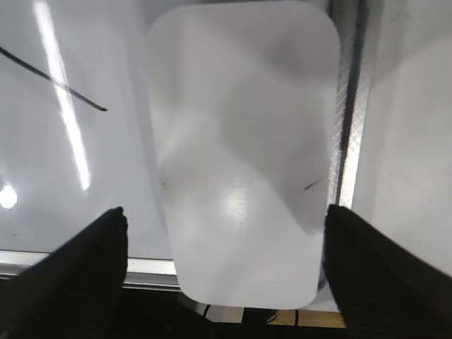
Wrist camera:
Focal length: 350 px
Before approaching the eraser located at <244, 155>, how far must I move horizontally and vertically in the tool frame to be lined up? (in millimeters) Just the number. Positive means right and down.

[7, -24]

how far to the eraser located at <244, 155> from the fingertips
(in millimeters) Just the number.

27

